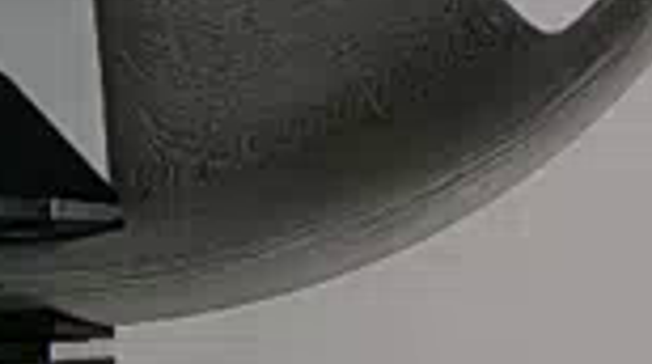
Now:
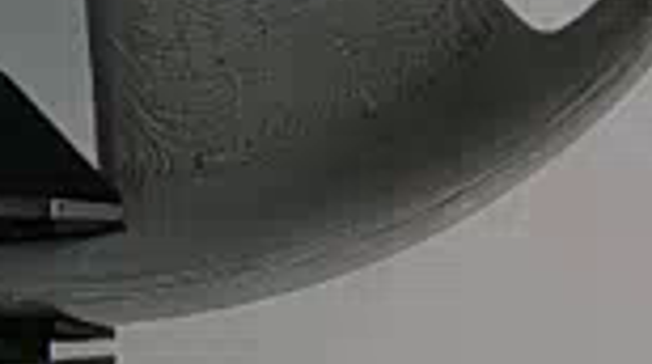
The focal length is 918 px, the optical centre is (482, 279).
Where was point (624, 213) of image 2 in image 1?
[522, 243]
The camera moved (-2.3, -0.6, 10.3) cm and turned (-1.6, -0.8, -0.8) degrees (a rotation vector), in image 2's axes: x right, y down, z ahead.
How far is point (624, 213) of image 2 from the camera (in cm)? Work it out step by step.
Same point in image 1: (522, 243)
Lens distortion: small
With the camera's turn undone = (522, 243) rotated by (1.6, 0.8, 0.8) degrees = (536, 218)
Parallax in x = 536 - 624 = -88 px
Pixels from centre = 536 - 482 = 54 px
Depth = (focal length * move right - pixels from centre * move ahead) / parallax = (918 * (-2.3) - 54 * 10.3) / (-88) = (-2111.4 - 556.2) / (-88) = -2667.6 / (-88) = 30.3 cm
